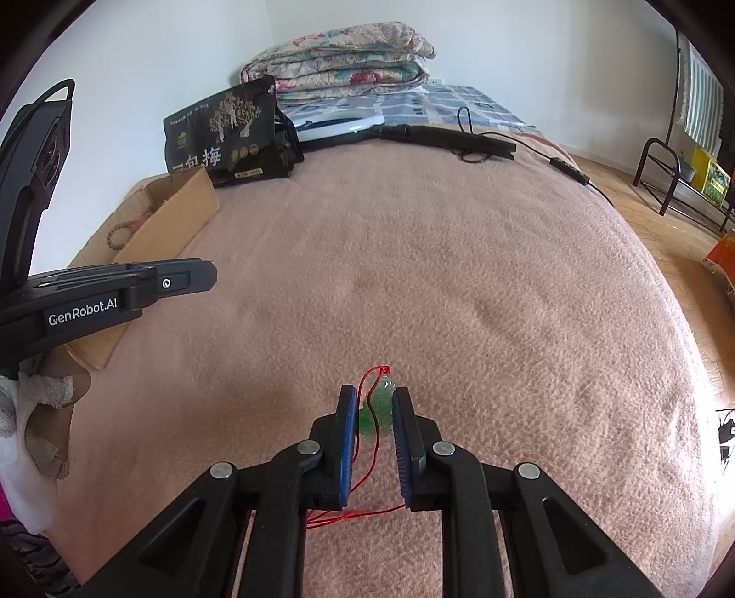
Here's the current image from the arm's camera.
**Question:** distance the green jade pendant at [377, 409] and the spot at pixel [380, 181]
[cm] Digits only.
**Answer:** 26.4

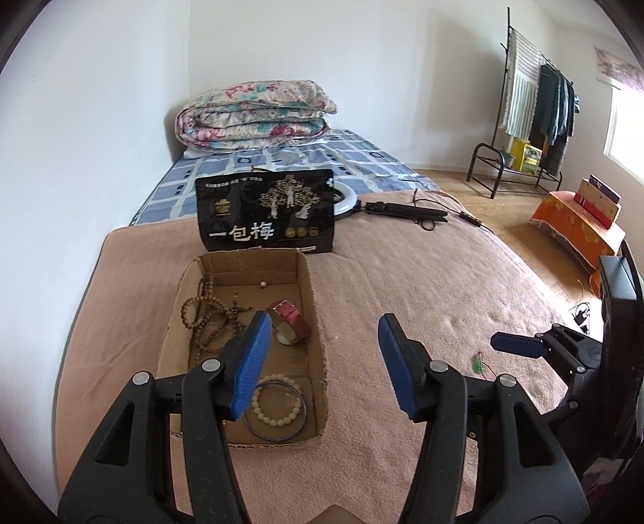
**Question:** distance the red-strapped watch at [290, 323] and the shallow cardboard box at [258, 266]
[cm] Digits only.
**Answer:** 12.9

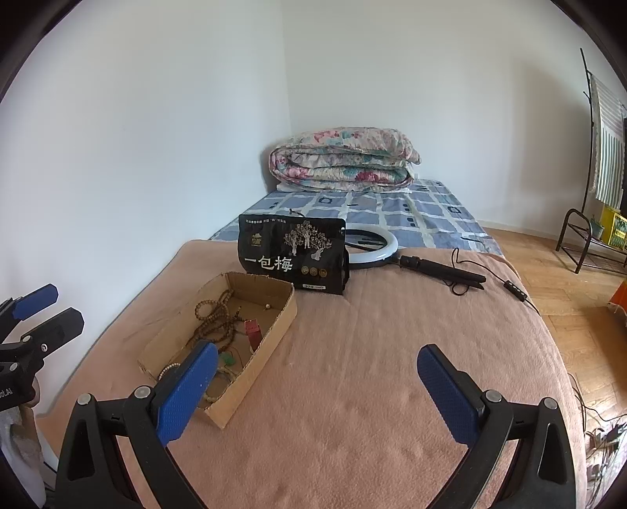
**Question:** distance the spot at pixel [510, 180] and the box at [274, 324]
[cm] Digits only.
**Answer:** 189.4

